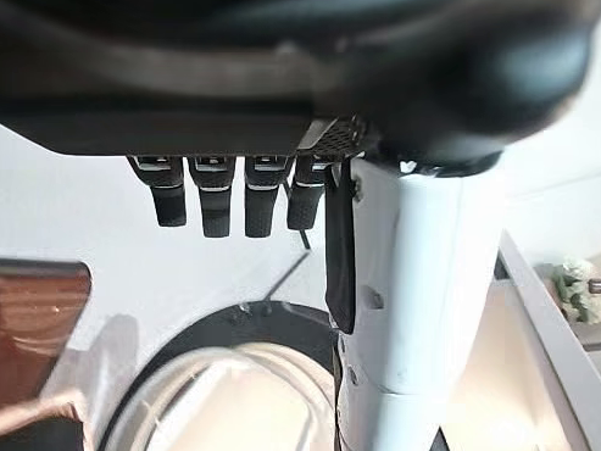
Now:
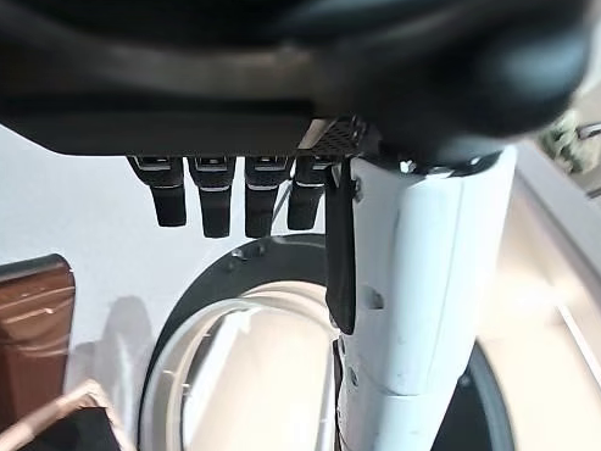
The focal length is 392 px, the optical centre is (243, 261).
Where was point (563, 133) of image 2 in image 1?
[576, 281]
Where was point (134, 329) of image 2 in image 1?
[121, 349]
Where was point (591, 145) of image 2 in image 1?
out of view
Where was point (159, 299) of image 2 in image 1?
[155, 326]
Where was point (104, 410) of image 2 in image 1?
[81, 424]
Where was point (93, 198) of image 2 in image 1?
[123, 214]
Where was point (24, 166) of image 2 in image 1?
[72, 169]
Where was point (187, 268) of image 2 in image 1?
[188, 304]
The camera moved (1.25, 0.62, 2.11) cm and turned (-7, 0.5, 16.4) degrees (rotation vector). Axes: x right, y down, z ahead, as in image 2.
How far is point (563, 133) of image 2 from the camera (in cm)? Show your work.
Match in image 1: (576, 281)
Lens distortion: small
Without the rotation = (576, 281) rotated by (7, -0.5, -16.4) degrees = (561, 138)
Shift in y = 138 - 133 = 5 px, too small to triangulate
Estimated depth ~ 111.2 cm
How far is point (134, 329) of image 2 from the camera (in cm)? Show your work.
Match in image 1: (121, 349)
Lens distortion: small
Without the rotation = (121, 349) rotated by (7, -0.5, -16.4) degrees = (143, 331)
Shift in x = 143 - 134 = 9 px, too small to triangulate
Estimated depth ~ 81.5 cm
